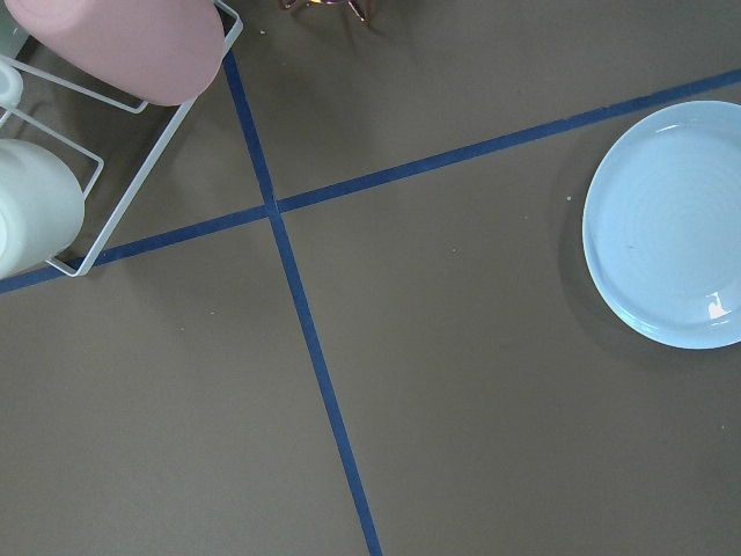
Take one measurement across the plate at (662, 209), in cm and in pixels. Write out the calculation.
Physical size ≈ 17.6 cm
Opposite edges: (661, 110), (661, 342)
Size in the image = 342 − 110 = 232 px
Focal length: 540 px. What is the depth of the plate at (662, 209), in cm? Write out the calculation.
Depth = focal length × physical size ÷ size in the image = 540 × 17.6 ÷ 232 = 41.0 cm
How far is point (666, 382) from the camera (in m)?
0.430
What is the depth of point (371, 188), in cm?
41.0
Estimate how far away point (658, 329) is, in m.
0.422
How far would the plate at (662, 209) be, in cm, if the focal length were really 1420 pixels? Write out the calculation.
Depth = focal length × physical size ÷ size in the image = 1420 × 17.6 ÷ 232 = 107.7 cm
